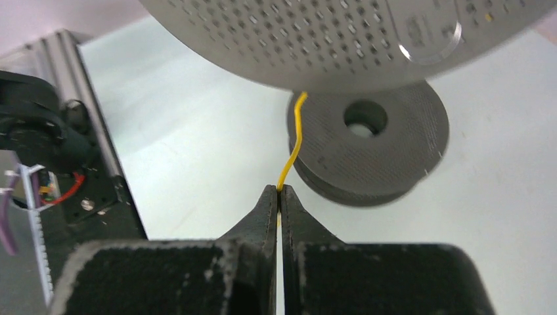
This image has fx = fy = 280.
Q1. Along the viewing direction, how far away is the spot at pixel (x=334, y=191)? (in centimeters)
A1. 36.6

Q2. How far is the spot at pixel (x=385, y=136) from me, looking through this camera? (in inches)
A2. 13.4

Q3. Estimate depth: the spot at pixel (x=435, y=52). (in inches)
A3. 4.0

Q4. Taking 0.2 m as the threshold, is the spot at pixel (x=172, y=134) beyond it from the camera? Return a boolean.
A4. True

